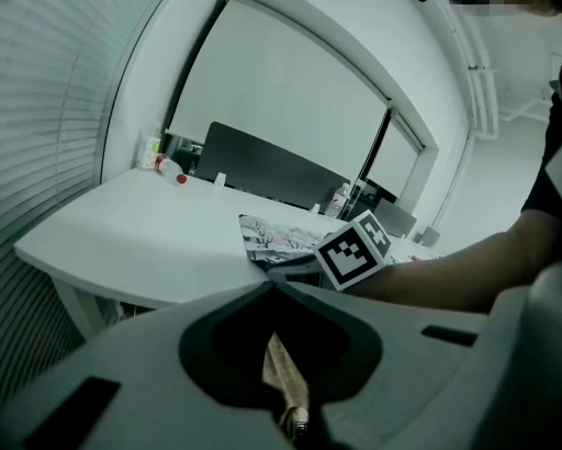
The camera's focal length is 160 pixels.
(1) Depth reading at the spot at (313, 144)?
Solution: 91.7 cm
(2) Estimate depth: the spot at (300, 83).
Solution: 70.6 cm
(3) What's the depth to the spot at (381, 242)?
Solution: 19.6 cm
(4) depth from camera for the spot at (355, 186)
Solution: 122.5 cm
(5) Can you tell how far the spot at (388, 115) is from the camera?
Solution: 111.0 cm
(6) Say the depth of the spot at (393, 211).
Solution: 121.4 cm
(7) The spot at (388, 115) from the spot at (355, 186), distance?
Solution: 72.0 cm
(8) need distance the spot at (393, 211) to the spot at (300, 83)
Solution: 116.1 cm
